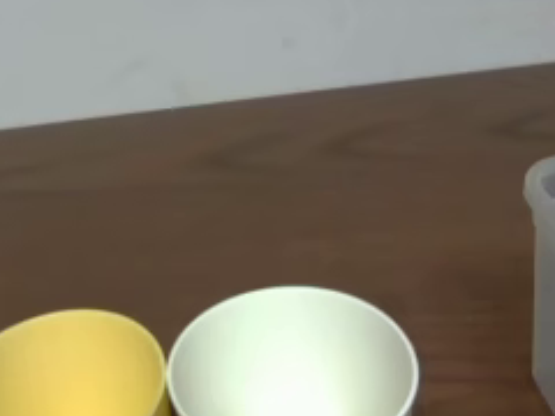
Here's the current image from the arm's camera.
Q1. Depth to the surface at (86, 285), please. [cm]
A1. Its depth is about 42.1 centimetres.

Q2. Please report the distance between the lens and the surface at (385, 225). [cm]
A2. I'd estimate 44.7 centimetres.

Q3. Which of these two is further from the camera: the surface at (58, 146), the surface at (1, 359)?
A3. The farther one is the surface at (58, 146).

Q4. Checking: how far is the surface at (348, 79) from my camera right now (cm)?
A4. About 60.5 centimetres from the camera.

Q5. Would the surface at (322, 79) be more than 40 centimetres from the camera in this shot?
A5. Yep

Q6. Could you tell me how far apart the surface at (385, 225) and the surface at (322, 79) really are (cm)?
A6. Approximately 19.4 centimetres.

Q7. I need to know: is the surface at (546, 394) over 60 centimetres from the camera?
A7. Nope

Q8. The surface at (86, 285) from the surface at (546, 394), distance (cm)?
A8. roughly 24.3 centimetres

